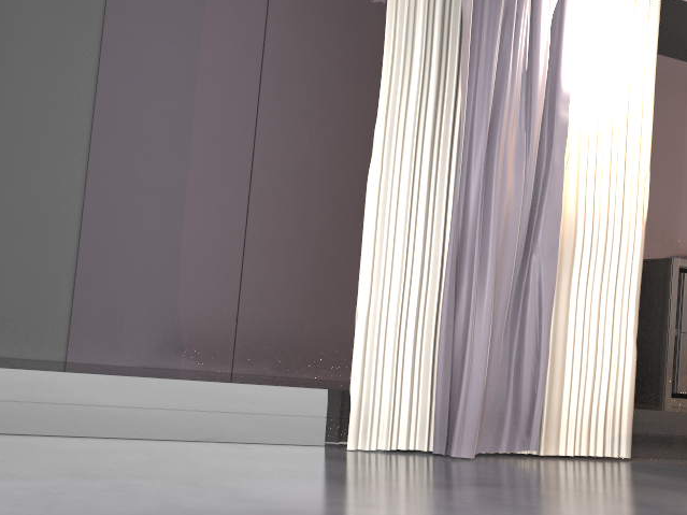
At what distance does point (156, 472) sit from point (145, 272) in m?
2.23

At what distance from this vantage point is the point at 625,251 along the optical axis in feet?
18.8

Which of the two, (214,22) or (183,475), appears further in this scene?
(214,22)

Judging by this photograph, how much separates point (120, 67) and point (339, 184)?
1.55m

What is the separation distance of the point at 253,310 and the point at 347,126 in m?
1.37

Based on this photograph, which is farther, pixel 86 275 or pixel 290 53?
pixel 290 53

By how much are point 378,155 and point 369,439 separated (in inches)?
58.8

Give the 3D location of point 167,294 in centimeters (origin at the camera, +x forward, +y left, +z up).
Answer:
(571, 106, -22)

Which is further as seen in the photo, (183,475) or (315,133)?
(315,133)

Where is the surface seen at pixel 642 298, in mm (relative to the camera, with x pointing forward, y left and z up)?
(7141, -2247, -308)

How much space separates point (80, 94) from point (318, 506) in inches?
131

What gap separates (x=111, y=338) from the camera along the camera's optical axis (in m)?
5.56

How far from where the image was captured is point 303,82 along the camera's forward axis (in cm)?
615

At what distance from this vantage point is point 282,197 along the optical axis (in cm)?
605

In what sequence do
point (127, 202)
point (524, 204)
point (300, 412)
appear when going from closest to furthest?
point (300, 412)
point (524, 204)
point (127, 202)

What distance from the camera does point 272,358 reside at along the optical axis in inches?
235

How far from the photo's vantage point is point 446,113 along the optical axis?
5250 millimetres

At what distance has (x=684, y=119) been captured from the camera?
24.7 feet

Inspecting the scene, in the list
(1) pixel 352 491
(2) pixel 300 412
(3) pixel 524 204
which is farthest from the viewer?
(3) pixel 524 204

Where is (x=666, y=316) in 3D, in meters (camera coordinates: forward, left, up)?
(6.90, -2.34, -0.43)

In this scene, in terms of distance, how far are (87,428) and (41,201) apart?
61.5 inches

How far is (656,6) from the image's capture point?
19.4 ft

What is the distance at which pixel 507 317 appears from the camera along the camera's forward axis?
5.27 metres
